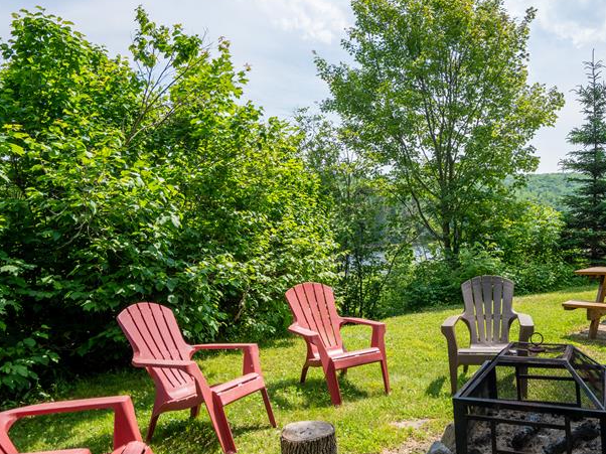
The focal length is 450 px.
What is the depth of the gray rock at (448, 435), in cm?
261.2
